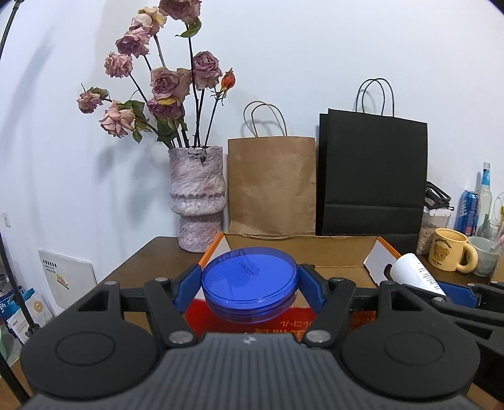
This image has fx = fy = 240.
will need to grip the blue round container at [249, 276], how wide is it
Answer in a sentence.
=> Edge to edge, the blue round container at [249, 276] spans 2.3in.
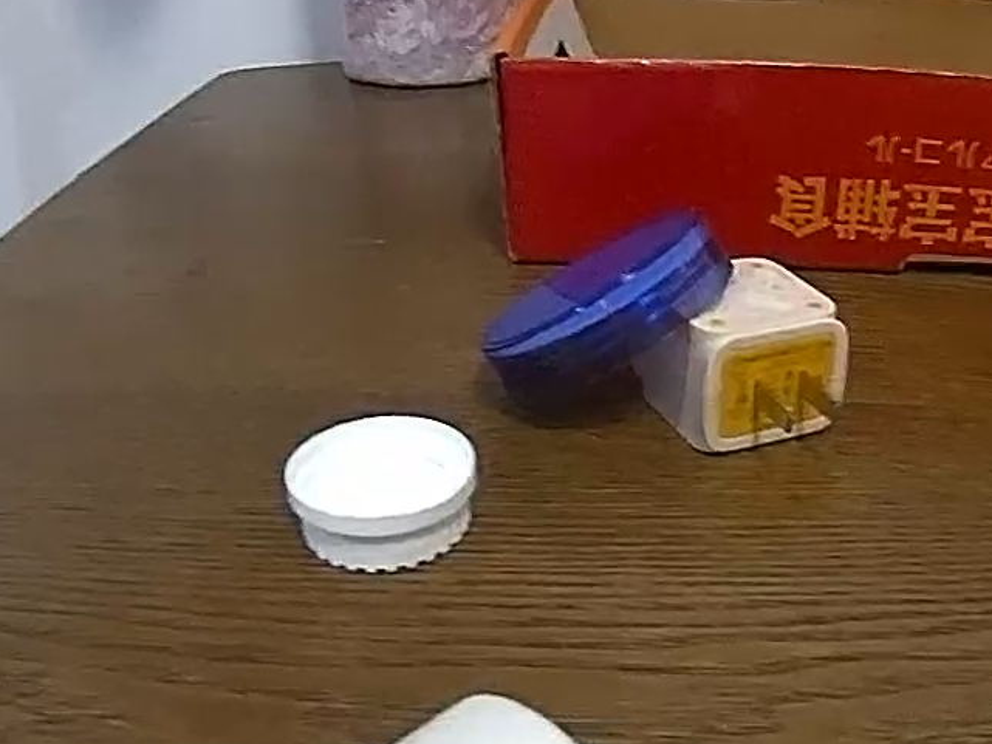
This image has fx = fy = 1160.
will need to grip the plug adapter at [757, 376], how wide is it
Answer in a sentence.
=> Edge to edge, the plug adapter at [757, 376] spans 1.9in.
